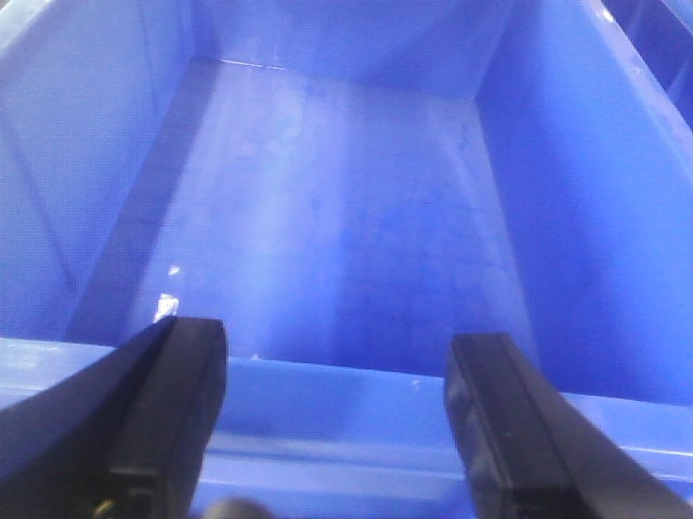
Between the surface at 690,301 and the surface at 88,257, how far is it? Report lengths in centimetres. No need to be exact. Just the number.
34
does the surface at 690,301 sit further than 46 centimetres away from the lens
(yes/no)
no
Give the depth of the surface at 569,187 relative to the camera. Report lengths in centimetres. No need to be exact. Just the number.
37
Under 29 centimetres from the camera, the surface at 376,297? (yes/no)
no
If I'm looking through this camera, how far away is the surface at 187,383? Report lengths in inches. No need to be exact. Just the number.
4
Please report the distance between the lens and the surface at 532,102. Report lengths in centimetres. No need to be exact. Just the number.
44
